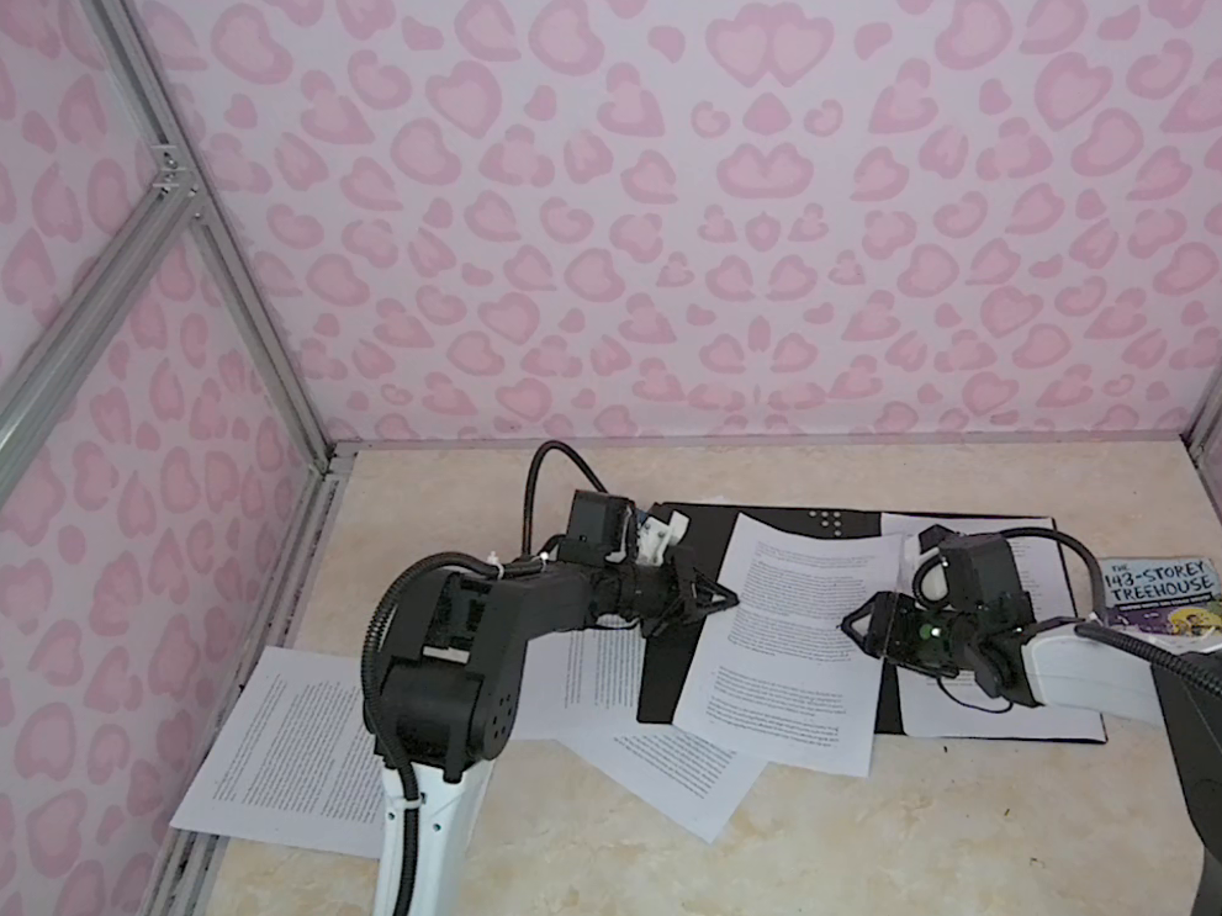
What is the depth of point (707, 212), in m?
1.021
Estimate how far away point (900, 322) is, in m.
1.135
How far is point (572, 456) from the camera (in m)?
1.036
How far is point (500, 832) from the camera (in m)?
0.900
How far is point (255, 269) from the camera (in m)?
1.057
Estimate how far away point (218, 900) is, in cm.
86.8
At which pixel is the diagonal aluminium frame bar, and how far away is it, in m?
(169, 200), 0.909 m
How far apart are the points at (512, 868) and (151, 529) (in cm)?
49.9
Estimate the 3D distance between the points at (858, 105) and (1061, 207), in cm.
26.1
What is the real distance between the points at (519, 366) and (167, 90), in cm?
45.7
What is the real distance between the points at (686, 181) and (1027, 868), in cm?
78.0
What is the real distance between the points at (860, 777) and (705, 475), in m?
0.453
